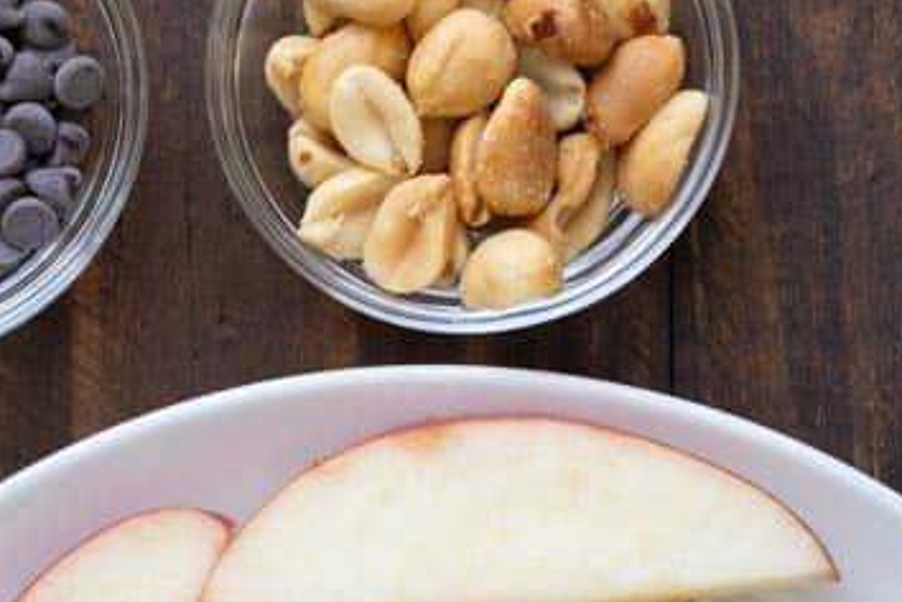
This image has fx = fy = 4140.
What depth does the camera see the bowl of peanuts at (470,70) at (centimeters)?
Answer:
About 50.0 centimetres
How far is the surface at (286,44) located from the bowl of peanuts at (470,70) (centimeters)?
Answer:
About 2.5 centimetres
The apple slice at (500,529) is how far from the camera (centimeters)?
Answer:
About 49.6 centimetres
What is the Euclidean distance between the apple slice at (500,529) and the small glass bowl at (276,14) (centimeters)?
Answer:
About 7.4 centimetres
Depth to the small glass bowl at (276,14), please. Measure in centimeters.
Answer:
About 51.6 centimetres
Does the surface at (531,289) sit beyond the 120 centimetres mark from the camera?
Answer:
No
